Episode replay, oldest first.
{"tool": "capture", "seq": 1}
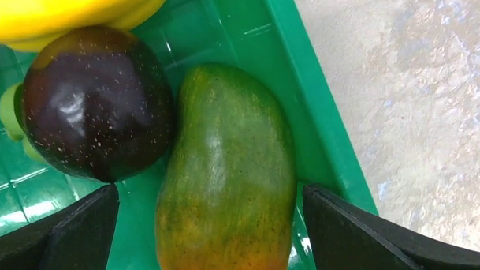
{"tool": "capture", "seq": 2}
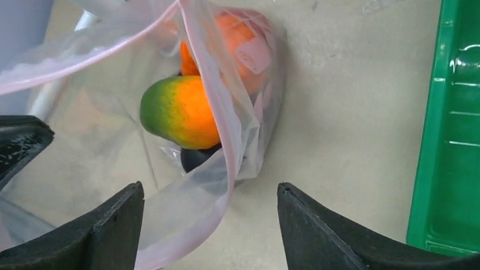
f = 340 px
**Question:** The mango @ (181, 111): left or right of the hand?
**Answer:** left

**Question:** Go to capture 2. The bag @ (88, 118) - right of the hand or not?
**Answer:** no

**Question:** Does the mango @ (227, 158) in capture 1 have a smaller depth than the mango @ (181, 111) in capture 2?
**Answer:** yes

